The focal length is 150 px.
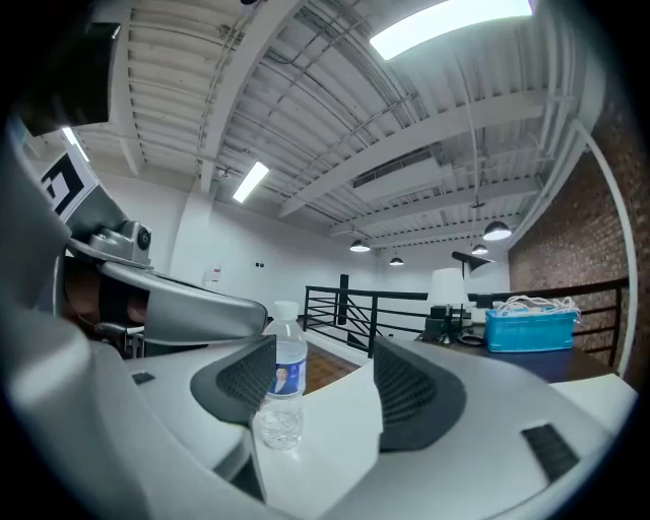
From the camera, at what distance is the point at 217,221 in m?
2.713

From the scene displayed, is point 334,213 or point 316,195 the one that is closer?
point 316,195

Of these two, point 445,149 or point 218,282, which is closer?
point 445,149

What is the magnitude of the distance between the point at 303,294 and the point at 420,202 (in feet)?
11.462

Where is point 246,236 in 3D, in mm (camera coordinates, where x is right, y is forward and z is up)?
(-1699, 3089, 494)

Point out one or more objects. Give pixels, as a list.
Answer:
- bottle (285, 381)

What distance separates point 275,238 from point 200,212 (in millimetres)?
1702

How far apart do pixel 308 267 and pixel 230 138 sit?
324.2 centimetres

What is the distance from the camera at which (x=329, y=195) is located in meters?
3.036

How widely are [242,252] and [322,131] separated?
2673 mm

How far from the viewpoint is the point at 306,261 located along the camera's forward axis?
4041 mm

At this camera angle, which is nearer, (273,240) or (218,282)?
(218,282)

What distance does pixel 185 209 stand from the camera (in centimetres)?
220.8

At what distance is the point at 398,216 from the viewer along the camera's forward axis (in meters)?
3.110

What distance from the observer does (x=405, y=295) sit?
1.379m

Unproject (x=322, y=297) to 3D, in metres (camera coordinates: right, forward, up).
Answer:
(-0.062, 4.010, -1.019)

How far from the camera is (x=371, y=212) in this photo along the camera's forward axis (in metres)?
3.590

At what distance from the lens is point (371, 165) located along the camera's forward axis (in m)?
1.796
